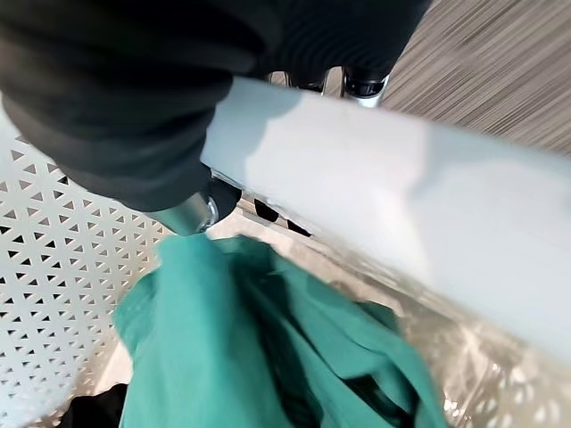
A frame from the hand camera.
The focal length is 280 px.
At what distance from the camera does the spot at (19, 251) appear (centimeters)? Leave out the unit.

18.7

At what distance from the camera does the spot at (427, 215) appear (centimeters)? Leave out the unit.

5.0

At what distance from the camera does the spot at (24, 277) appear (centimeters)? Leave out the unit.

19.5

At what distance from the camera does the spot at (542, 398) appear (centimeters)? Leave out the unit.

15.2

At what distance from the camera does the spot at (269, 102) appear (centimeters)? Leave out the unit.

6.2

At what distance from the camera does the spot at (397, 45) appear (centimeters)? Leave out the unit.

7.7

